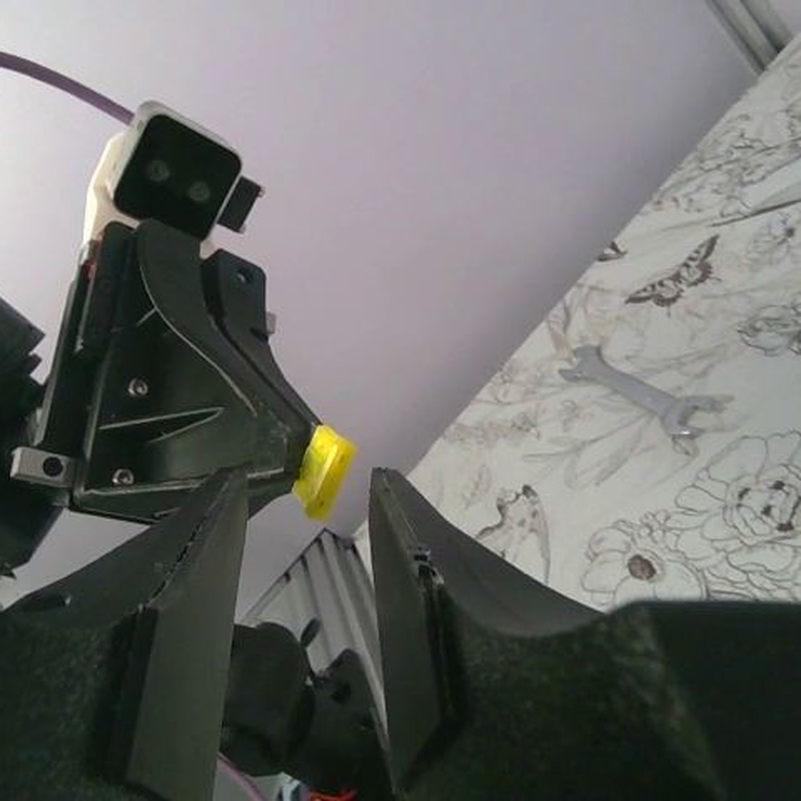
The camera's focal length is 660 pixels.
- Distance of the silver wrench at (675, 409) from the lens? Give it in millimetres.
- I'd estimate 480 millimetres.
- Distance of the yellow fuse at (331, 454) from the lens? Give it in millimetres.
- I'd estimate 144 millimetres.
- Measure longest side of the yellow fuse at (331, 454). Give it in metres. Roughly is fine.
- 0.02 metres or so.
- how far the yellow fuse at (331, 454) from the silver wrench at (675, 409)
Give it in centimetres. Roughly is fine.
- It comes to 43 centimetres.
